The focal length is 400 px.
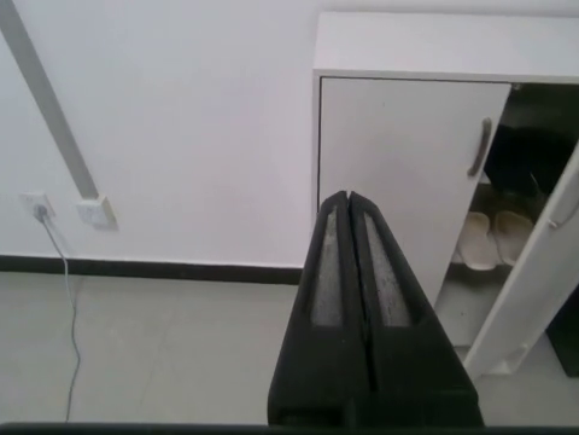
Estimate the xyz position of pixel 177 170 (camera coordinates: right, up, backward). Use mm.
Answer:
(-306, 128, -1116)

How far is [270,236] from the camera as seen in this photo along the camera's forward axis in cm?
125.5

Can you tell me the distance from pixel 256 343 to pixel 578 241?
2.959 feet

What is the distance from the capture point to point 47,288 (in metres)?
1.398

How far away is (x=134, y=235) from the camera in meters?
1.292

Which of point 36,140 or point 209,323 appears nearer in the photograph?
point 36,140

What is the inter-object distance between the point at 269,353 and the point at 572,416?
2.876ft

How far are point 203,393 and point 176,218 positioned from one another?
0.516 meters

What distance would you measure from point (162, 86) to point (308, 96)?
0.348 meters

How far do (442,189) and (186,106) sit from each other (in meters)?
0.639

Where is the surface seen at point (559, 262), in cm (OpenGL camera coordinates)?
(52.0, -8.7, -72.2)

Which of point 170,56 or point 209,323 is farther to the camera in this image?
point 209,323

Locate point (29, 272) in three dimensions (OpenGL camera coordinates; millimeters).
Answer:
(-907, -193, -1436)

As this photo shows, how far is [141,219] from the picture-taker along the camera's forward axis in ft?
4.088

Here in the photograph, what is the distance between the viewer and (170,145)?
3.493ft

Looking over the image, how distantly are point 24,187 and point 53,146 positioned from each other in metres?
0.202

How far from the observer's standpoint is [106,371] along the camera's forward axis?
1187mm

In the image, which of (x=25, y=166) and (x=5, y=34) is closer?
(x=5, y=34)

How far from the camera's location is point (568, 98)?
0.835 metres

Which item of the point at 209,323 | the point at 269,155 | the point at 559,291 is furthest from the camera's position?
the point at 209,323

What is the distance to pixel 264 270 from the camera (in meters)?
1.347

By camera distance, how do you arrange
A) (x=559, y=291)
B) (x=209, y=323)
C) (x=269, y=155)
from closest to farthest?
(x=559, y=291), (x=269, y=155), (x=209, y=323)

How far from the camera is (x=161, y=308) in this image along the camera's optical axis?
4.356 feet
